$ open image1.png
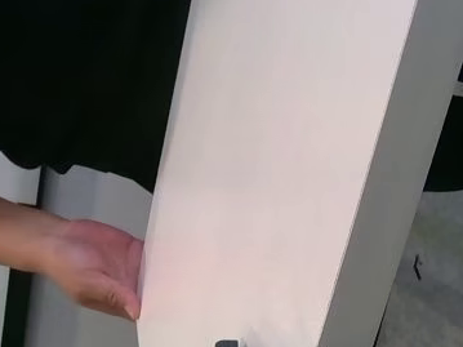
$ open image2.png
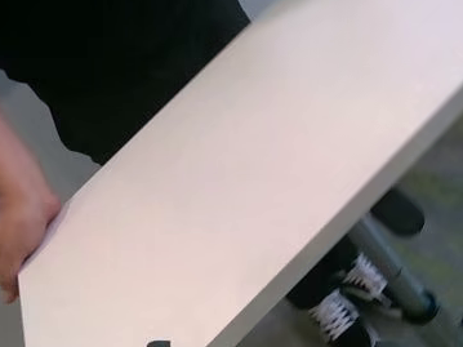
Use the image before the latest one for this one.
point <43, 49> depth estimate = 0.49 m
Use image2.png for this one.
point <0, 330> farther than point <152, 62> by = 0.57 m
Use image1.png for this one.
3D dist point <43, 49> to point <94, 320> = 1.09 m
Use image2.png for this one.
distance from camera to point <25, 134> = 1.28 m
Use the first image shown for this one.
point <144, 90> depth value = 0.53 m
